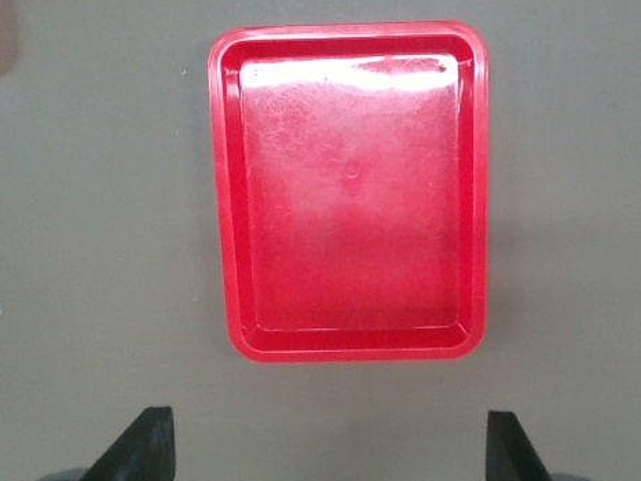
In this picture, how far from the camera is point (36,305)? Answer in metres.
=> 0.614 m
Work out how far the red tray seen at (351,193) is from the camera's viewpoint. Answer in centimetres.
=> 54.7 cm
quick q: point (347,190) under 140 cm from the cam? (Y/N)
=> Y
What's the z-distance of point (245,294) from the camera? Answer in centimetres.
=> 56.4 cm
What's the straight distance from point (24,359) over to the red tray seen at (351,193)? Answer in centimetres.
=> 41.4 cm
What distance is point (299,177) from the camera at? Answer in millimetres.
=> 550 mm
